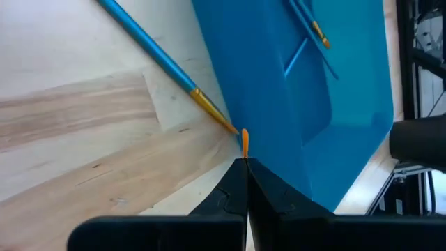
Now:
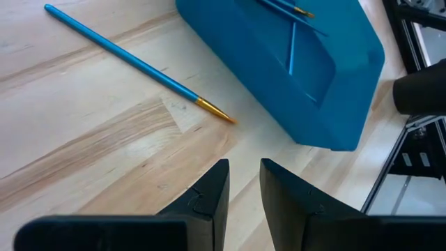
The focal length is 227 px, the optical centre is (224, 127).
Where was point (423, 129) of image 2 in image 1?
[404, 176]
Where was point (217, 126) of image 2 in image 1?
[209, 131]
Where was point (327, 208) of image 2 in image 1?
on the gripper
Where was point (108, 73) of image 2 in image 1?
[72, 18]
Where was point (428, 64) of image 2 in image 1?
[424, 115]
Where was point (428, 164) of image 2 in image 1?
[401, 212]
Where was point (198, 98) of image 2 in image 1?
[195, 89]
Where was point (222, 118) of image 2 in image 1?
[219, 122]
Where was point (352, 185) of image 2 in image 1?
hidden
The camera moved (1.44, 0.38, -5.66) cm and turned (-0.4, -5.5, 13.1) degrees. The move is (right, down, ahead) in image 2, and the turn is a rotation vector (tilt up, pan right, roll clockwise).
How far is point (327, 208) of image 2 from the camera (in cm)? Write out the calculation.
In image 1: it moves with the camera, so can't triangulate
Depth by eye: about 6.1 cm
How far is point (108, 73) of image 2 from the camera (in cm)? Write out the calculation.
In image 1: (72, 18)
Lens distortion: small
With the camera's turn undone = (72, 18) rotated by (0.4, 5.5, -13.1) degrees = (82, 56)
Disparity in x = 82 - 108 = -26 px
Pixels from centre = 82 - 224 = -142 px
Depth = (focal length * move right - pixels from centre * move ahead) / disparity = (227 * 1.44 - (-142) * (-5.66)) / (-26) = (326.88 - 803.72) / (-26) = -476.84 / (-26) = 18.3 cm
